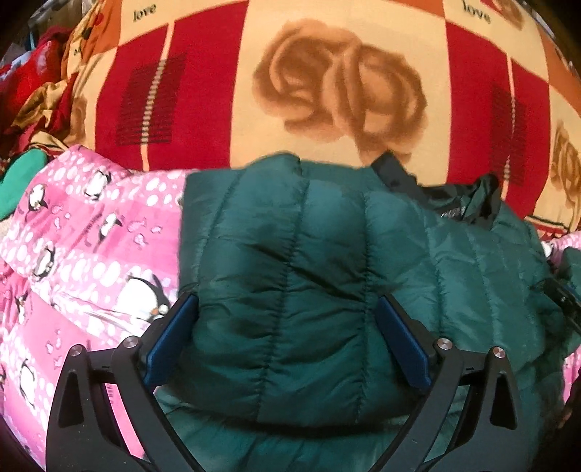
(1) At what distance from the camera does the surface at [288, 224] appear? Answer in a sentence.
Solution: The distance from the camera to the surface at [288, 224] comes out to 133mm.
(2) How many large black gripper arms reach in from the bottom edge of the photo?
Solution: There are two large black gripper arms.
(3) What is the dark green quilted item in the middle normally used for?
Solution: It is worn over other clothes to keep a person warm.
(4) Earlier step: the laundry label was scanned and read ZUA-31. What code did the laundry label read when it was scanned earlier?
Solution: It read ZUA-31.
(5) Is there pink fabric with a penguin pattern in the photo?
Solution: Yes, there is.
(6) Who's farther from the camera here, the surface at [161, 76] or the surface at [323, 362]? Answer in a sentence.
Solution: Comparing the surface at [161, 76] with the surface at [323, 362], the object at greater depth is the surface at [161, 76].
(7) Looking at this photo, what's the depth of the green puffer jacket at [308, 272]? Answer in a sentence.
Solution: The depth of the green puffer jacket at [308, 272] is 116mm.
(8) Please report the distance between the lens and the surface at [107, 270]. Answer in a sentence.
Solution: From where the picture was taken, the surface at [107, 270] is about 147mm away.
